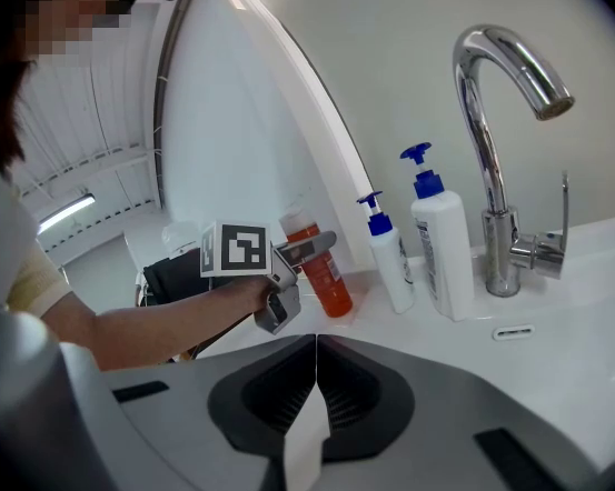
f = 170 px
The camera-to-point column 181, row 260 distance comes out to 21.9 inches.
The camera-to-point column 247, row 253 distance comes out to 7.3 inches.
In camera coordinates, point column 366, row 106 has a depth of 13.1 inches.
